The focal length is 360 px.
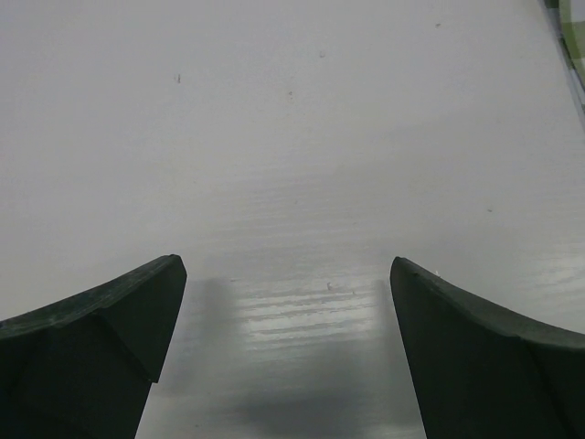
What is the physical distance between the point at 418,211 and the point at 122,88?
0.640ft

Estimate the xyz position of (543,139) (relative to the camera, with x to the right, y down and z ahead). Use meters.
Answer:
(0.135, -0.046, 0.193)

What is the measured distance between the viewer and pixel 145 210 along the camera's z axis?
7.70 inches

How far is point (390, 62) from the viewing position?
21.7 cm

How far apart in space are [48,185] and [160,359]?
0.141 m

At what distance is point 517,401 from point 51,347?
0.299ft

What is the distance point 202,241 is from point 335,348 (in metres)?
0.086

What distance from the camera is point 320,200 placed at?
191mm

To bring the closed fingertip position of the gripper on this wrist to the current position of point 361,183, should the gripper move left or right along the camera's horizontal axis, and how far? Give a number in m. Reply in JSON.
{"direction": "right", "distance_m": 0.039}

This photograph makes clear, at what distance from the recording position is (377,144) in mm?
199

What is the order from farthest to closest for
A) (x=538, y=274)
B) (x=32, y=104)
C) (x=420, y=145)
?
(x=32, y=104) > (x=420, y=145) > (x=538, y=274)

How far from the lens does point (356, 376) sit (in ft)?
0.530

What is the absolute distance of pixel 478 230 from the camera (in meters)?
0.180

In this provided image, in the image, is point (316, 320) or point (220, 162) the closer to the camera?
point (316, 320)

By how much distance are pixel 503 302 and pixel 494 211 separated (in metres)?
0.046

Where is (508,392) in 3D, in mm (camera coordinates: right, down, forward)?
(40, 32, 67)

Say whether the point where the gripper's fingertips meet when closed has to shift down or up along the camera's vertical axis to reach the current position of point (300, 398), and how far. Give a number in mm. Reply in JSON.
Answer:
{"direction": "down", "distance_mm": 63}

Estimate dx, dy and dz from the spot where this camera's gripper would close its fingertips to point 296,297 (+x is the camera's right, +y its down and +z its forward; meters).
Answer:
(0.005, 0.020, 0.025)

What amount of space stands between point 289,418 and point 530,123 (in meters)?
0.199

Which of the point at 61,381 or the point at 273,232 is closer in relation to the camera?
the point at 61,381

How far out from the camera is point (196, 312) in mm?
176

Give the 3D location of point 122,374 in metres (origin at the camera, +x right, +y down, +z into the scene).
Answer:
(-0.050, 0.043, 0.101)

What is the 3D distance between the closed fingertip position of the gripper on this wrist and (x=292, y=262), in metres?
0.032

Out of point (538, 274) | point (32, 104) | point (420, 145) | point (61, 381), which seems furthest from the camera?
point (32, 104)

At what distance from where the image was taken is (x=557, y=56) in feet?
0.690

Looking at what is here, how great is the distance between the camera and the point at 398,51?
0.720ft
